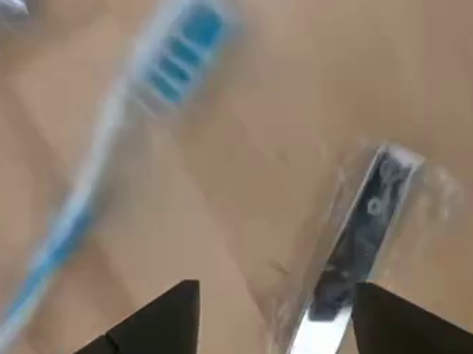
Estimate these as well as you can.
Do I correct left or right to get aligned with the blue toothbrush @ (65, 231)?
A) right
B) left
B

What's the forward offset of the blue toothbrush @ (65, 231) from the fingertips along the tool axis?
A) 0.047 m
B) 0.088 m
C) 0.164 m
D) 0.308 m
A

